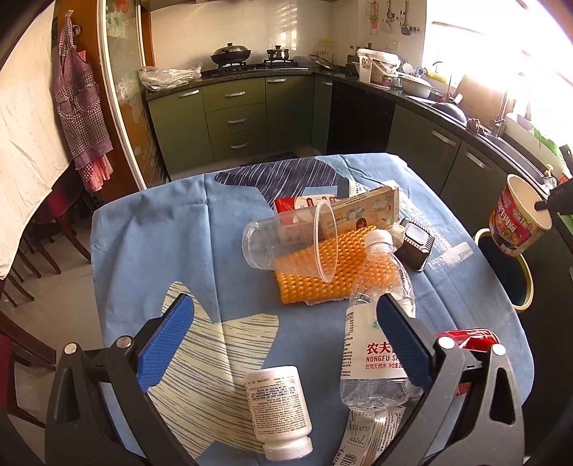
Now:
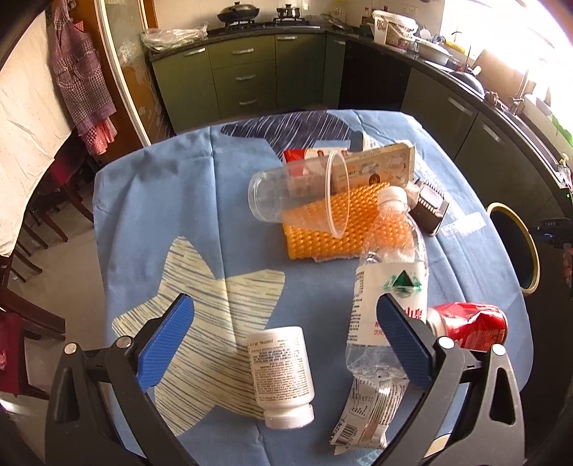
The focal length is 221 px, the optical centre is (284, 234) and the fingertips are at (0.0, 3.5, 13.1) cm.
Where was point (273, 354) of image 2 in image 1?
[270, 391]
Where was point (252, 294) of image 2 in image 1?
[248, 337]
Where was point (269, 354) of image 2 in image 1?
[266, 391]
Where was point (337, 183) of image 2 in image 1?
[325, 230]
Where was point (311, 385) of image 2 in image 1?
[308, 419]
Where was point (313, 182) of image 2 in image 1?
[303, 230]
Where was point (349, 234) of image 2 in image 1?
[338, 278]
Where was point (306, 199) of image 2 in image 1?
[297, 247]
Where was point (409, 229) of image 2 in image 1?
[396, 269]
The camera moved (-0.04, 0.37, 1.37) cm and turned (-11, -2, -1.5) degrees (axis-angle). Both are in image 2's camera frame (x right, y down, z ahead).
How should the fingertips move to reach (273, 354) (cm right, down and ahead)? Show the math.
In image 1: (270, 391)
Lens distortion: too large to triangulate
Estimated depth ≈ 14.1 cm
Right of the camera ≈ -0.8 cm
Down from the camera ≈ 8.5 cm
From the fingertips = (right, down, depth) - fingertips = (-0.8, 8.5, 14.1) - (0.0, 3.5, 13.1) = (-0.8, 5.0, 1.0) cm
Between the fingers? no
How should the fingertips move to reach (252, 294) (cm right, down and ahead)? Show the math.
In image 1: (248, 337)
Lens distortion: small
Corrected for the turn = (248, 337) rotated by (11, 2, 1.5) degrees = (256, 288)
Shift in y = 288 - 294 = -6 px, too small to triangulate
Estimated depth ≈ 21.1 cm
Right of the camera ≈ -3.2 cm
Down from the camera ≈ 5.9 cm
From the fingertips = (right, down, depth) - fingertips = (-3.2, 5.9, 21.1) - (0.0, 3.5, 13.1) = (-3.2, 2.4, 8.0) cm
Between the fingers? no
